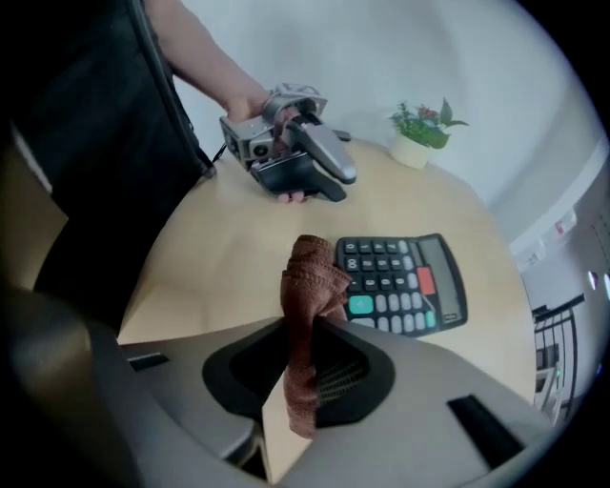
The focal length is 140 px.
camera to the surface at column 257, row 185 distance pls

Roughly 22.7 cm from the viewpoint.

how far is the surface at column 417, row 185 from the brown cloth at column 311, row 277 in real life

~38.2 cm

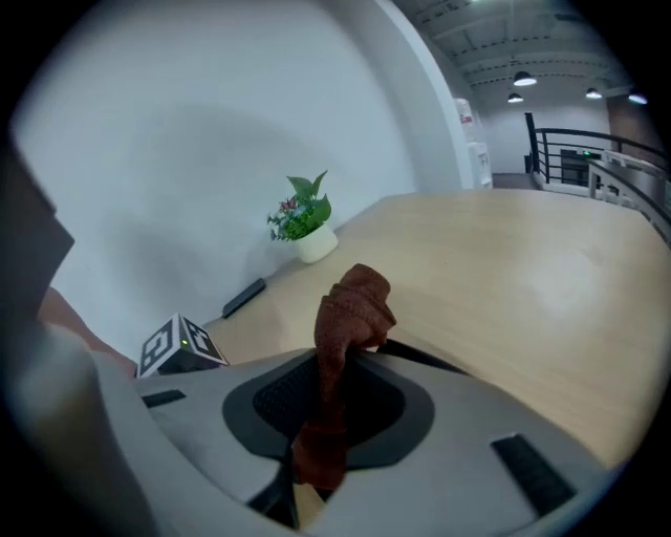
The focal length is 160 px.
camera to the brown cloth at column 351, row 305 distance pls

Roughly 9.7 cm from the viewpoint.

how far is the surface at column 252, row 209 from the brown cloth at column 351, row 305 in real life

~46.3 cm

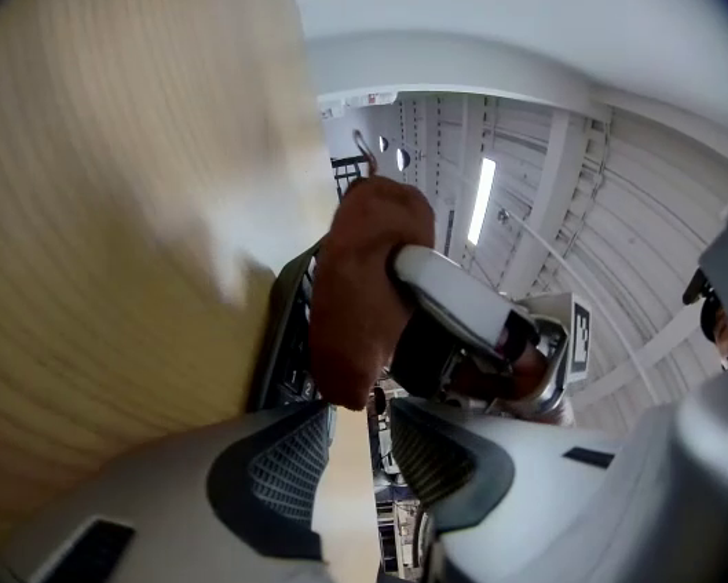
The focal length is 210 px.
camera to the surface at column 198, row 314 distance pls

Roughly 6.7 cm from the viewpoint.

how far is the calculator at column 284, row 354 from the surface at column 194, row 273 in real life

~5.9 cm

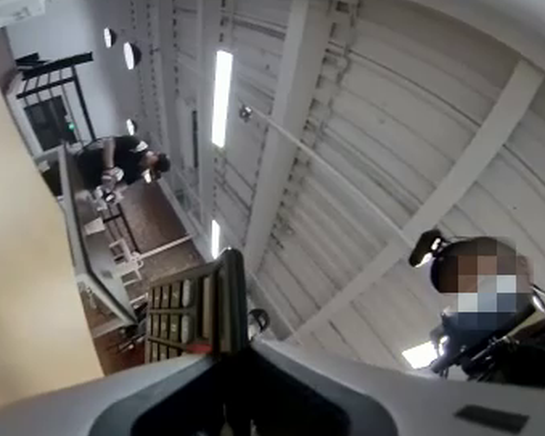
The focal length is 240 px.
camera to the surface at column 386, row 61 distance pls

Roughly 165.3 cm from the viewpoint.

how far is the surface at column 340, row 282 from the surface at column 254, row 237 in real life

~143.1 cm

